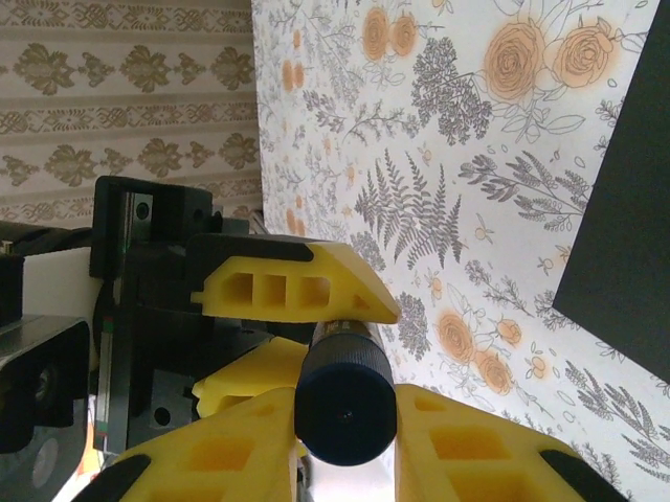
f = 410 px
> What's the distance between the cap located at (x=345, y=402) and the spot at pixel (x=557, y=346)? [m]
0.189 metres
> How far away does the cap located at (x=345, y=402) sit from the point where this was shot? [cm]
9.0 centimetres
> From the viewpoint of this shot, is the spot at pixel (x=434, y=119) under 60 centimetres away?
Yes
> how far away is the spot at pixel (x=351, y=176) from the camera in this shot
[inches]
16.5 inches
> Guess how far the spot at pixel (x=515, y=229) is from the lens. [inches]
9.6 inches
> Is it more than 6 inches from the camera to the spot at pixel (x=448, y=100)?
Yes
